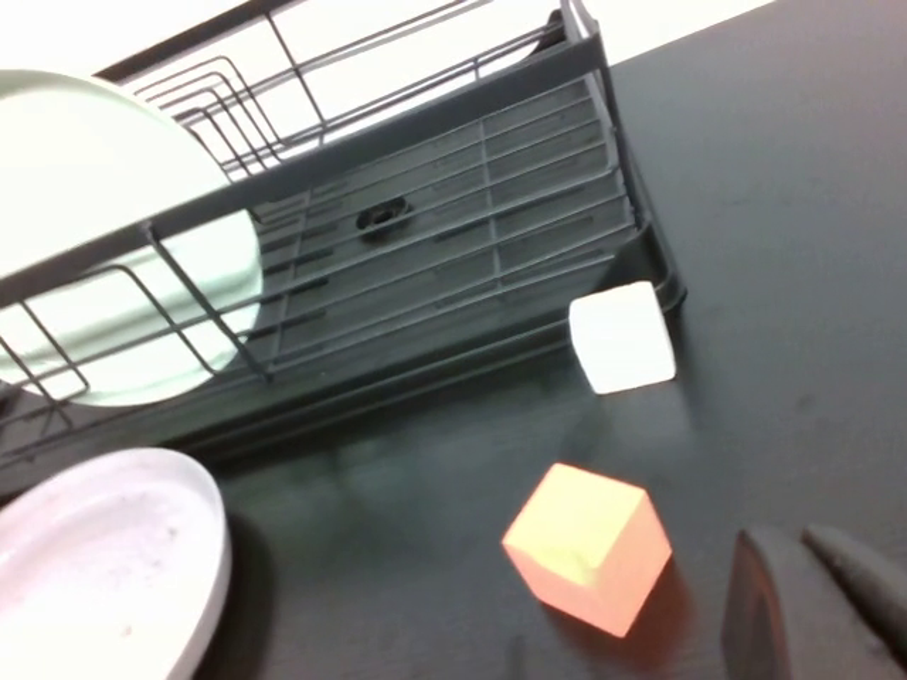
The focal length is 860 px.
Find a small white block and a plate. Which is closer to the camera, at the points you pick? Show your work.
Small white block: at (618, 332), depth ≈ 35.9 cm
Plate: at (115, 548), depth ≈ 41.7 cm
Depths: 35.9 < 41.7
Closer to the camera: small white block
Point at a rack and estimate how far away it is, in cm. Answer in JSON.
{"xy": [435, 216], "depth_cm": 53.4}
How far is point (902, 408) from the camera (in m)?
0.321
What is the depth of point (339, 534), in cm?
37.6
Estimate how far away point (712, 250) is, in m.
0.425
